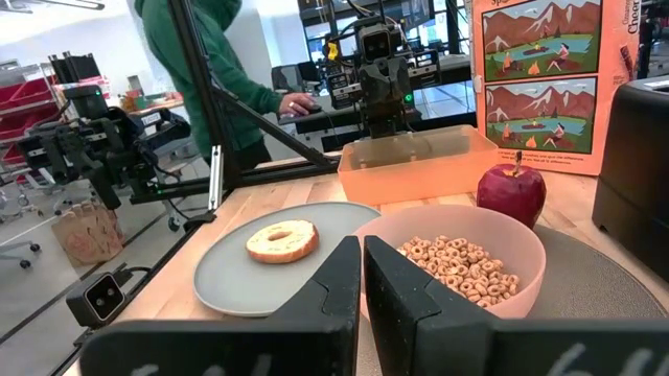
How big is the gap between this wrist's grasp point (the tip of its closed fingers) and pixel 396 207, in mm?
450

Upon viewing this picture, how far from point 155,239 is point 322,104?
2.180 m

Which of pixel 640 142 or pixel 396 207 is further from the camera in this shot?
pixel 396 207

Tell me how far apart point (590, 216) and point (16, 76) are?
17.218ft

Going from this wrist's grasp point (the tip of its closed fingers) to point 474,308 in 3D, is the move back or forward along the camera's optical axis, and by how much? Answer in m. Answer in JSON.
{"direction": "back", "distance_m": 0.047}

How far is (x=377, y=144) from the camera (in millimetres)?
717

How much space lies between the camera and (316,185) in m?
0.717

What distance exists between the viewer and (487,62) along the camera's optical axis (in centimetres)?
58.3

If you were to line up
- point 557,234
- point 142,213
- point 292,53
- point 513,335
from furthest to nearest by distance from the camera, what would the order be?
point 292,53 → point 142,213 → point 557,234 → point 513,335

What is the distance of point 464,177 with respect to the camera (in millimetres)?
536

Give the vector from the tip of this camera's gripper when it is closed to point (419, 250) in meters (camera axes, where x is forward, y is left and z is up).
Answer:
(0.236, -0.078, -0.042)

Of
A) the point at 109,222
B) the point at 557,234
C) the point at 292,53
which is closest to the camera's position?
the point at 557,234

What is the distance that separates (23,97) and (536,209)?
482.0cm

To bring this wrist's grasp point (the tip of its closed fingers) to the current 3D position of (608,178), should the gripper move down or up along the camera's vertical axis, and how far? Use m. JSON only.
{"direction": "up", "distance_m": 0.031}

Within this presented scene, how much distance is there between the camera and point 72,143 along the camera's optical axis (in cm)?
65.3

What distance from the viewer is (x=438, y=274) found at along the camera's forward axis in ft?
1.011

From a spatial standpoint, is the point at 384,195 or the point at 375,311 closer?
the point at 375,311

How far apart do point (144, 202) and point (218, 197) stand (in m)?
0.270

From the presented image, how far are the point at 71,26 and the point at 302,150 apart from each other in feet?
16.176

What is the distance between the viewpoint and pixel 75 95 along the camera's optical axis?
0.691 meters

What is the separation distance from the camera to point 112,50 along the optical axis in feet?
14.083

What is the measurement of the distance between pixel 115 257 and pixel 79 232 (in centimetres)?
30.9

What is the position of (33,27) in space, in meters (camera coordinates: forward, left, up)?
(4.014, 3.534, 1.927)

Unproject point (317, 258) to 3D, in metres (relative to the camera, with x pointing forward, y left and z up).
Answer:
(0.439, 0.019, -0.088)

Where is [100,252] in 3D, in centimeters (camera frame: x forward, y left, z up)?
(258.4, 176.9, -47.5)

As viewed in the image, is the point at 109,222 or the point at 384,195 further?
the point at 109,222

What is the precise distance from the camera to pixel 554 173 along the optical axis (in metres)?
0.548
